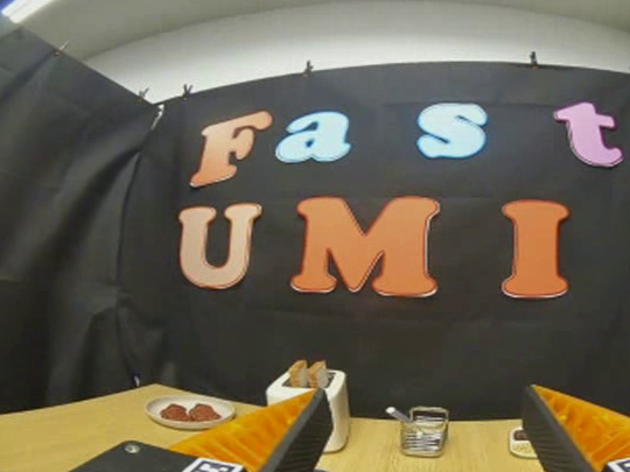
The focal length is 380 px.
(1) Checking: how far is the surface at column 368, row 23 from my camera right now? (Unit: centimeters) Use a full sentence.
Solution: From where the picture was taken, the surface at column 368, row 23 is about 159.3 centimeters away.
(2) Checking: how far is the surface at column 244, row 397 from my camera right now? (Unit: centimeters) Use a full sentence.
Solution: From where the picture was taken, the surface at column 244, row 397 is about 97.7 centimeters away.
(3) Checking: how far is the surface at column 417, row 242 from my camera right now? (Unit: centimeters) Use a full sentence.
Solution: From where the picture was taken, the surface at column 417, row 242 is about 89.4 centimeters away.
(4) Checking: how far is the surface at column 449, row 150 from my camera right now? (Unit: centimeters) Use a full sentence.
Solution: From where the picture was taken, the surface at column 449, row 150 is about 91.6 centimeters away.
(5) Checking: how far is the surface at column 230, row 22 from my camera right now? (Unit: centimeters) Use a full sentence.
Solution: From where the picture was taken, the surface at column 230, row 22 is about 179.7 centimeters away.
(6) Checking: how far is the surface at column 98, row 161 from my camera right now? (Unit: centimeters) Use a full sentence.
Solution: From where the picture was taken, the surface at column 98, row 161 is about 109.7 centimeters away.
